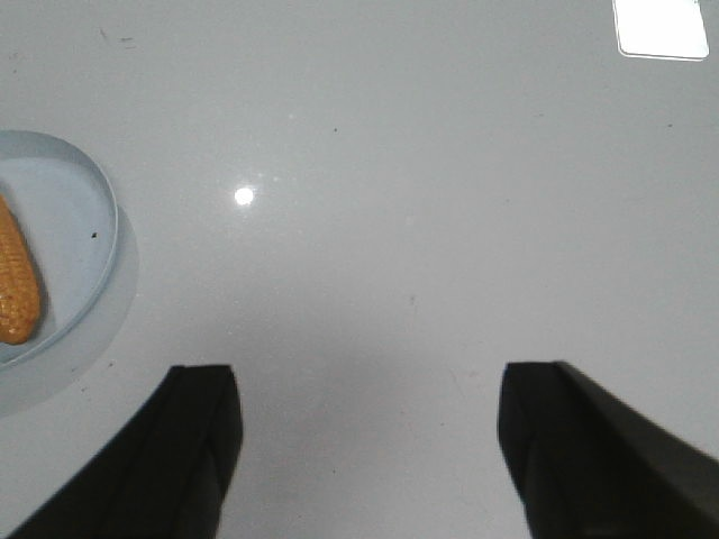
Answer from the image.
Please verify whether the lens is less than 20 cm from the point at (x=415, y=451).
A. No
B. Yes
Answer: A.
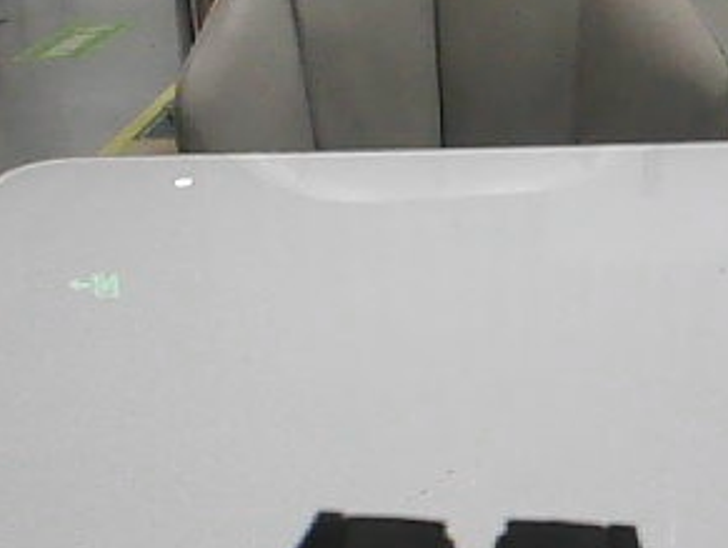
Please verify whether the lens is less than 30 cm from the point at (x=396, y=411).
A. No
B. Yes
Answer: A.
